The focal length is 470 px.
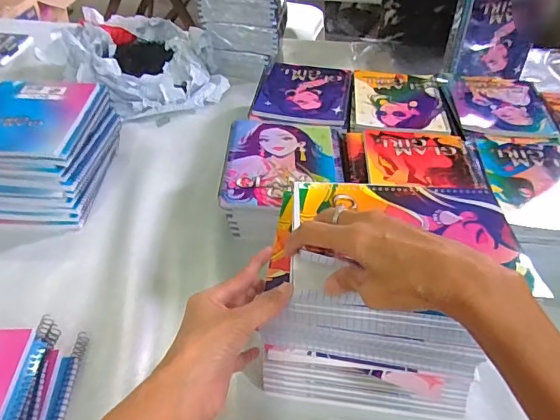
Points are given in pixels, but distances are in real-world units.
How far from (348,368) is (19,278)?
1.347 feet

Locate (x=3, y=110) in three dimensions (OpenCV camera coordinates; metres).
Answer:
(-0.396, -0.143, 0.670)

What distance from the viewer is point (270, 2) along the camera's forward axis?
958mm

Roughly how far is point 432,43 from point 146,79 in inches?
30.44

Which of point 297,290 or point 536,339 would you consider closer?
point 536,339

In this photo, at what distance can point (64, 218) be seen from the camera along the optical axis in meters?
0.643

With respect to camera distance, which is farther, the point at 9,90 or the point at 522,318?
the point at 9,90

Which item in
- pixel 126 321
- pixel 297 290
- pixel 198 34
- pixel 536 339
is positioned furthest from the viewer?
pixel 198 34

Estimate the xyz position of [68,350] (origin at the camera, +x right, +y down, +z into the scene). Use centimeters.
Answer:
(-22.6, 15.0, 50.3)

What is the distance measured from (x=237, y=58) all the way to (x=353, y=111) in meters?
0.389

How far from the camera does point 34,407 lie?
43.3cm

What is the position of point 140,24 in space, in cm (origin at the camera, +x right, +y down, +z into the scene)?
(-30.4, -40.5, 102.3)

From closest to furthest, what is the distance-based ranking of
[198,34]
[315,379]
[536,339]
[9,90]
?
[536,339]
[315,379]
[9,90]
[198,34]

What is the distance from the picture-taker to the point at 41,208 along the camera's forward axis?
0.640m

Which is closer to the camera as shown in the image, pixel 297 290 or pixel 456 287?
pixel 456 287

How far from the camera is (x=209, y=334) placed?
327mm

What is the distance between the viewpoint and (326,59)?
1279 millimetres

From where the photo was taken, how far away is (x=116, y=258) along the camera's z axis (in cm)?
60.5

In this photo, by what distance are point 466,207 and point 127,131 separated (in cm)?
61.6

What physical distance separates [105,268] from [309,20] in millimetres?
1853

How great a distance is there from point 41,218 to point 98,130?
0.521 feet

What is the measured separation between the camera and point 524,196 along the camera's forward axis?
2.029 feet

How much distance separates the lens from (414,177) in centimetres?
63.6
